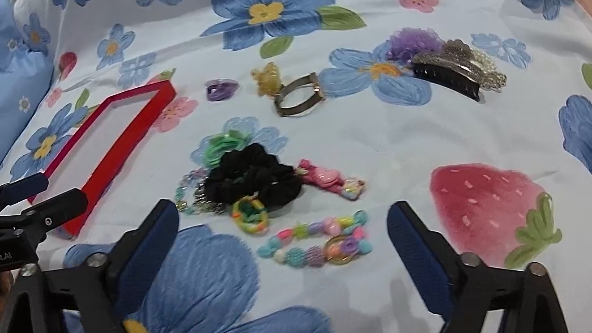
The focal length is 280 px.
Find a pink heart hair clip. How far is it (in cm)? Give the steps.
Location: (331, 181)
Edge pixels: (296, 167), (362, 192)
Apparent span = √((362 - 296)² + (192 - 167)²) = 71 px
True span ≈ 5.9 cm
Distance from the camera = focal length · true span / apparent span = 280 · 5.9 / 71 = 23.3 cm
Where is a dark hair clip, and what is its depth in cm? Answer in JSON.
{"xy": [455, 69], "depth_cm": 25.7}
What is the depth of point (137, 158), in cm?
33.2
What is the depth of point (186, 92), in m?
0.422
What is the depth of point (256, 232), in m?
0.200
